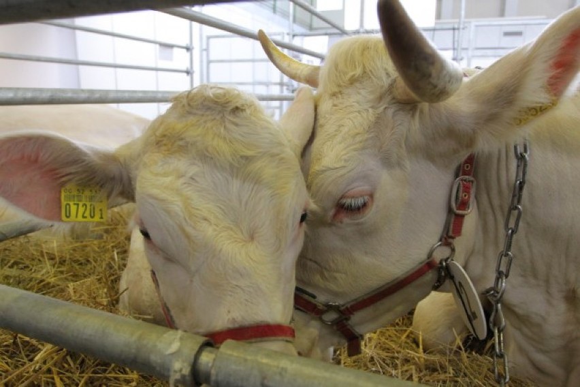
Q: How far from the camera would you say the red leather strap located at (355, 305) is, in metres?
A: The red leather strap located at (355, 305) sits about 0.867 m away.
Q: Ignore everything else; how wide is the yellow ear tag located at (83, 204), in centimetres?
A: About 5.6 cm across.
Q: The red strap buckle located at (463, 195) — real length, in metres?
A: I make the red strap buckle located at (463, 195) about 0.047 m.
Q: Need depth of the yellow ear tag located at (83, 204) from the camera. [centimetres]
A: The depth is 84.6 cm.
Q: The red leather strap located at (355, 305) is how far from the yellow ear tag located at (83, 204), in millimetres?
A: approx 354 mm
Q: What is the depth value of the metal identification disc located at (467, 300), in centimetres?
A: Roughly 87.4 cm.
